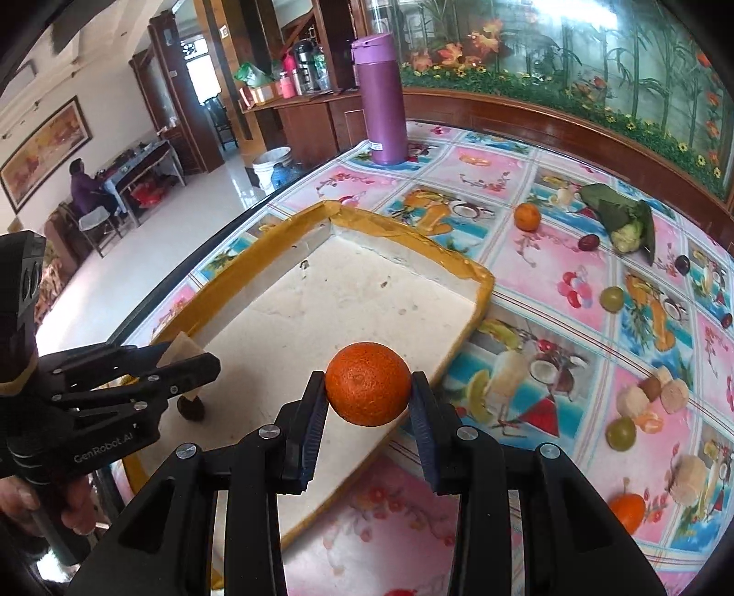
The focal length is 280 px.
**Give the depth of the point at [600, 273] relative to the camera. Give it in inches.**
About 8.5in.

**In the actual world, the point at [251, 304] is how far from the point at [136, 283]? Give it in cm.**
I'd say 230.2cm.

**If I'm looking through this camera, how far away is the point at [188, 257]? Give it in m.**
0.332m or so.

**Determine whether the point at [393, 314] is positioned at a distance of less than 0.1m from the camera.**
nope

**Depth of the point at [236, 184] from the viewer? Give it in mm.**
The depth is 2470mm.

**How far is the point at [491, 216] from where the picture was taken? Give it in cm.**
Close to 29.2cm.

